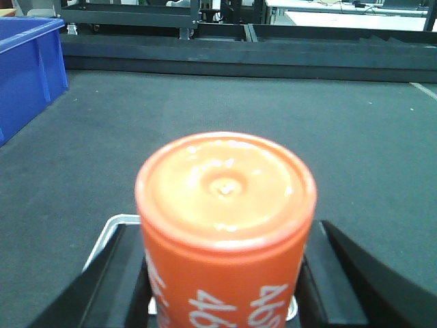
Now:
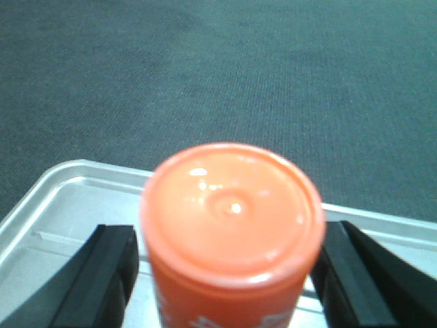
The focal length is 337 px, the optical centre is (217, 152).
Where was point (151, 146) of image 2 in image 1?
hidden
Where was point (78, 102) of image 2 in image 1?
[108, 190]
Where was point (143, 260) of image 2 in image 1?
hidden
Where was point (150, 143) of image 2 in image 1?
hidden
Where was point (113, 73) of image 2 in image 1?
[120, 172]
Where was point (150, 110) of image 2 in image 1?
hidden
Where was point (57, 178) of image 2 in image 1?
[112, 223]
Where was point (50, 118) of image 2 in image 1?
[98, 199]
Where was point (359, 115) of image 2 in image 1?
hidden
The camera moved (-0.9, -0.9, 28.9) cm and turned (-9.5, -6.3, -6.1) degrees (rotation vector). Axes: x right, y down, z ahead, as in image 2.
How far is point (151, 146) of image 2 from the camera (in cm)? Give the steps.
In image 1: hidden, so can't triangulate
Depth by eye ≈ 21.6 cm
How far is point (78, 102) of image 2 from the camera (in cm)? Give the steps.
In image 1: (108, 190)
Lens distortion: small
Without the rotation = (108, 190) rotated by (9.5, 6.3, 6.1) degrees = (148, 124)
Shift in x = 148 - 78 = 70 px
Pixels from centre = 148 - 217 = -69 px
Depth = (focal length × move right - pixels from centre × move ahead) / shift = (337 × (-0.9) - (-69) × 28.9) / 70 = (-303.3 - (-1994.1)) / 70 = 1690.8 / 70 = 24.2 cm
